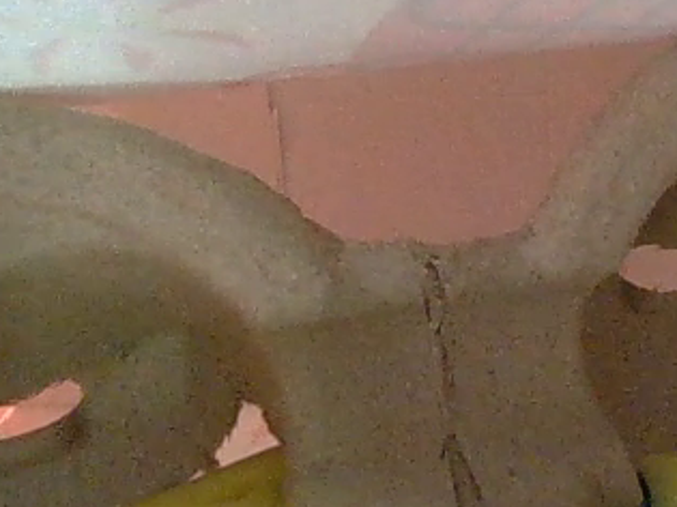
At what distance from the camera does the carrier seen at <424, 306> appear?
Roughly 3.0in
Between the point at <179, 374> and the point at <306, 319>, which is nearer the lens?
The point at <306, 319>
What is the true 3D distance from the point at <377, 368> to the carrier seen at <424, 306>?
Roughly 0.3in
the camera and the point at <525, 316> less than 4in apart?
Yes
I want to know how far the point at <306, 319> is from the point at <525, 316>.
Roughly 0.8in
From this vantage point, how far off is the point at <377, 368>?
Roughly 3.0in
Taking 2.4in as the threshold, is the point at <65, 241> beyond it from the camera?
Yes
